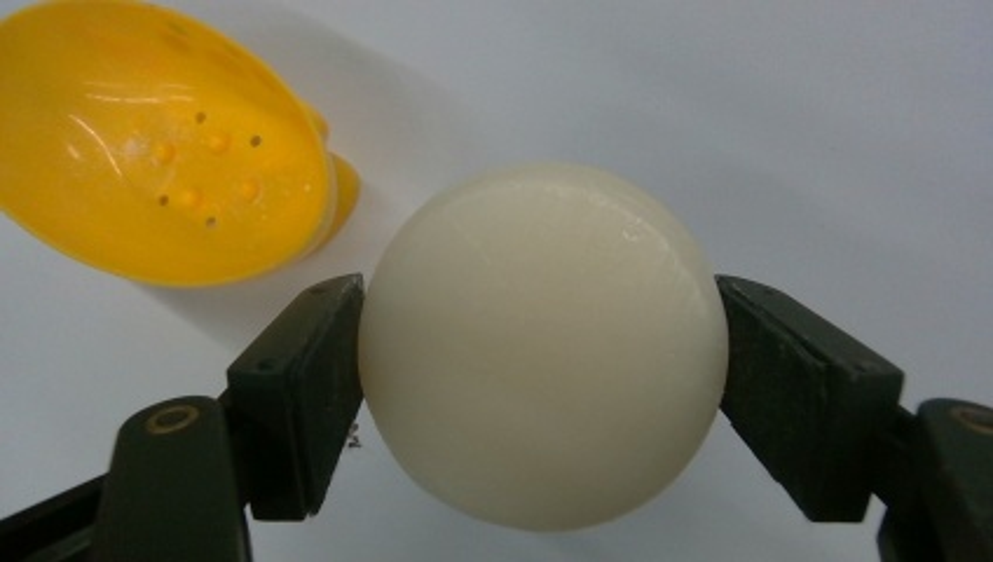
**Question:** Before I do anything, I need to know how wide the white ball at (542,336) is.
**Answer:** 6.3 centimetres.

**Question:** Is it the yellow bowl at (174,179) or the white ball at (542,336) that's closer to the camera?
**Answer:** The white ball.

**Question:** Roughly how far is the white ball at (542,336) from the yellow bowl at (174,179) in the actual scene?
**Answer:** 15.8 centimetres.

